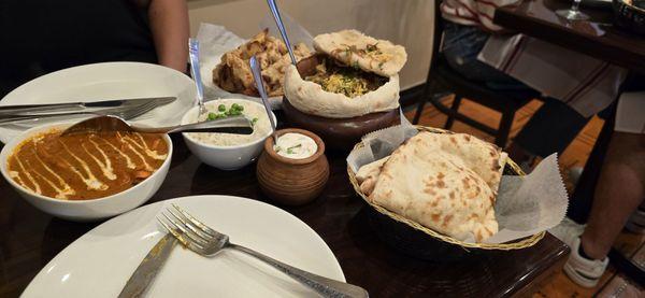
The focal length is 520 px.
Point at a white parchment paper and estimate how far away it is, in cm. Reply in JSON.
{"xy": [513, 195], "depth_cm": 60.1}
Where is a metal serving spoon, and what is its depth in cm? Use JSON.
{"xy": [196, 127], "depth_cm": 60.0}
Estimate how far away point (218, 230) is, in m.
0.552
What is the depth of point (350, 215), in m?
0.608
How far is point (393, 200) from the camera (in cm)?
54.1
